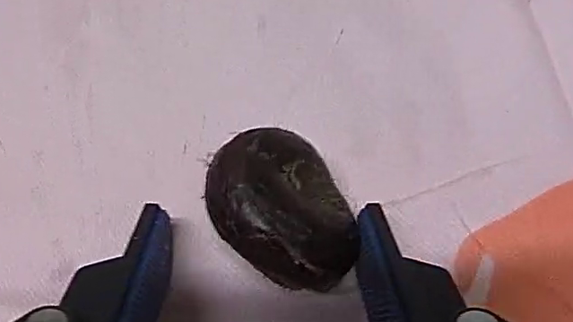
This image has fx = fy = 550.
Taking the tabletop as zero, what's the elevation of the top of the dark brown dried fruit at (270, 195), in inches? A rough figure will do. 1
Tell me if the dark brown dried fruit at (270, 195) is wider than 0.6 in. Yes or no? Yes.
